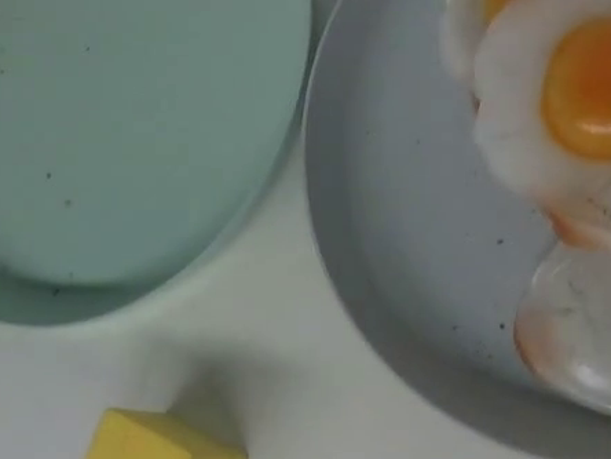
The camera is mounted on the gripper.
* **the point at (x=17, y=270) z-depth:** 436mm
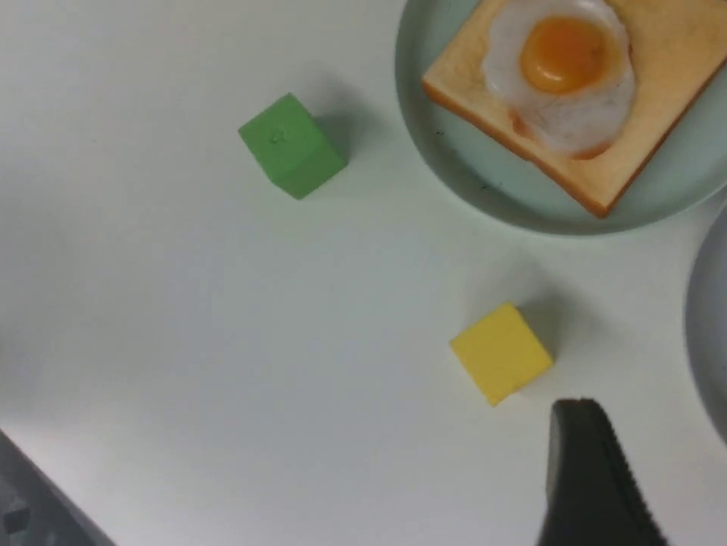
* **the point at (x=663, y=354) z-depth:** 316mm
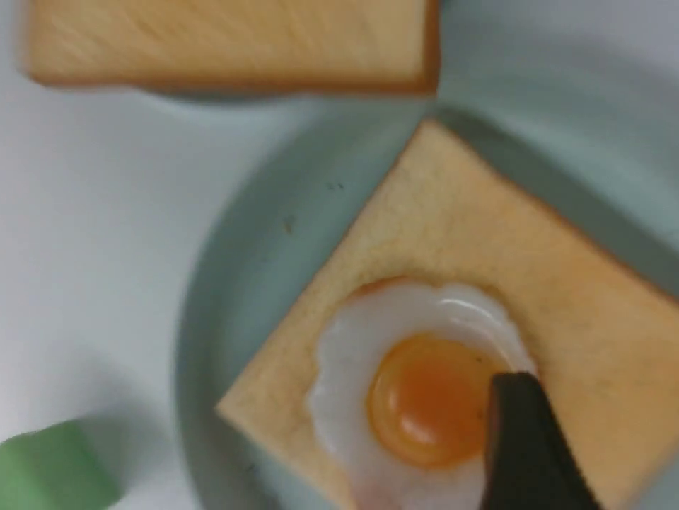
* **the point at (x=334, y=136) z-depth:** 207mm
